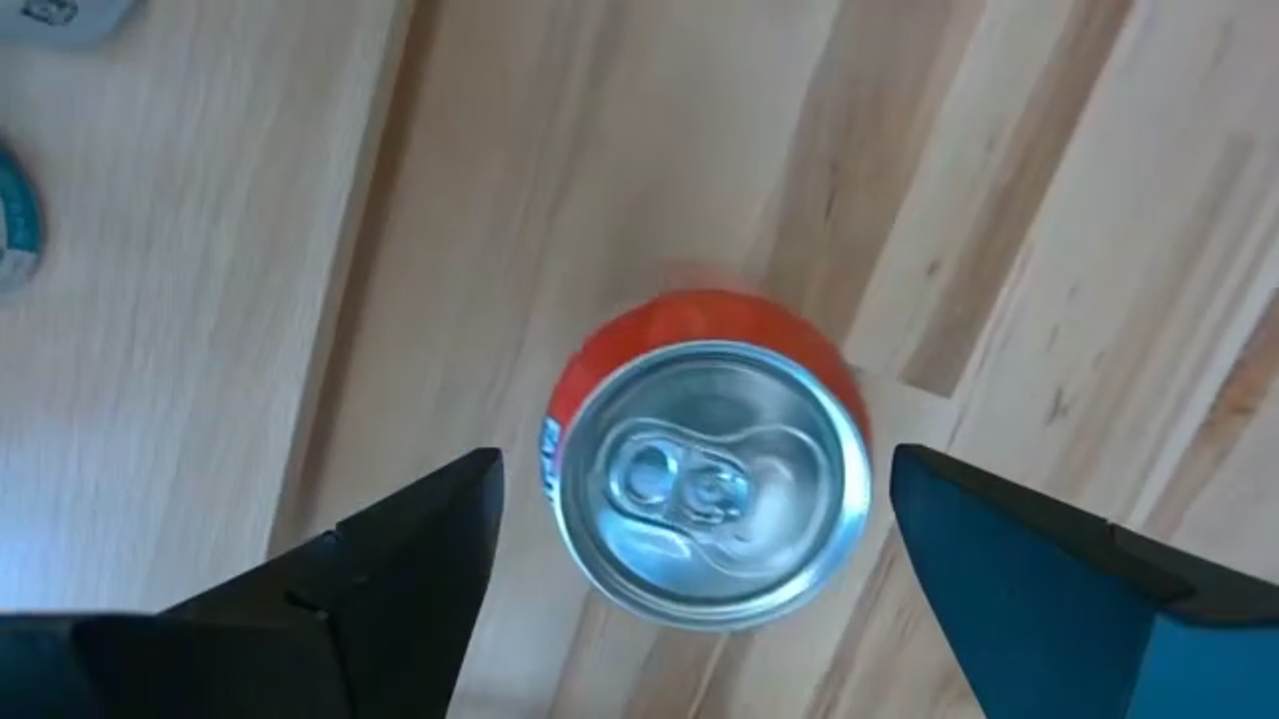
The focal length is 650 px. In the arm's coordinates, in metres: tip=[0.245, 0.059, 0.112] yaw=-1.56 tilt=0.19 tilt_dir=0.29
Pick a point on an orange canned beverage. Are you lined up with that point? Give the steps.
Orange canned beverage: pixel (712, 480)
Spot straight below the gripper: (703, 475)
Error right in the picture: about 0.001 m
Error up in the picture: about -0.001 m
Picture right, in the arm's axes = (cos(yaw), sin(yaw)) = (cos(-1.56), sin(-1.56)) = (0.011, -1.000)
Picture up, in the arm's axes = (-sin(yaw), cos(yaw)) = (1.000, 0.011)
Move = error right * picture right + error up * picture up = 0.001 * (0.011, -1.000) + (-0.001) * (1.000, 0.011) = (-0.001, -0.001) m
Target = tip + move = (0.245, 0.059) + (-0.001, -0.001) = (0.244, 0.058) m
Length of the move = sqrt((-0.001)^2 + (-0.001)^2) = 0.001 m
Lined up (within 0.02 m)? 0.001 < 0.02, so yes
